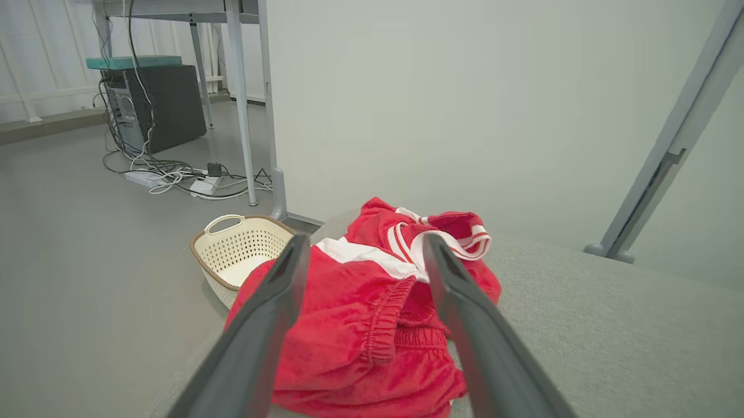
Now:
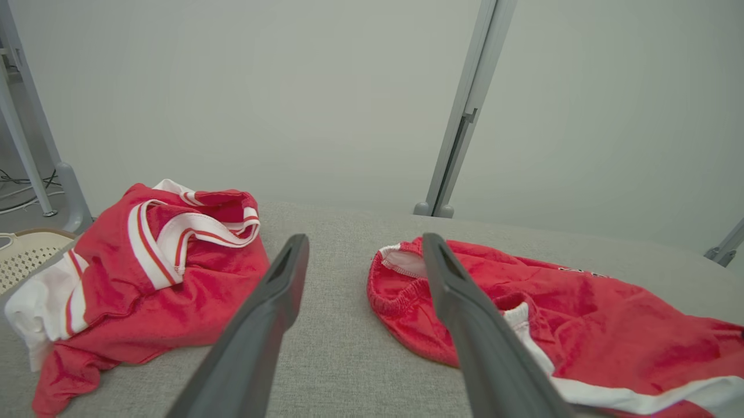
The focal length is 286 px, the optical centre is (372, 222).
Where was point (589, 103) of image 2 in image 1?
out of view
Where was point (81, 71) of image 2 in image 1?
[309, 101]
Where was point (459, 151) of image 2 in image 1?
[654, 194]
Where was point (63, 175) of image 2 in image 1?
[276, 177]
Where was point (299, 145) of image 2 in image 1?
[471, 171]
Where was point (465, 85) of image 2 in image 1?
[675, 122]
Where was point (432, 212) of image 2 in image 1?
[605, 257]
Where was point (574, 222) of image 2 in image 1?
out of view
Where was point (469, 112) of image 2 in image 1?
[675, 152]
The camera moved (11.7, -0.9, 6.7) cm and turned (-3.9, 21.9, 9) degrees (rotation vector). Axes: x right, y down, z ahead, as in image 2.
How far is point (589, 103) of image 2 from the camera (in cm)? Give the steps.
Same point in image 1: out of view, so can't triangulate
Estimated depth ≈ 66.4 cm
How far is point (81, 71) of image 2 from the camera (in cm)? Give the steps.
Same point in image 1: (309, 101)
Lens distortion: too large to triangulate
Estimated depth ≈ 57.9 cm
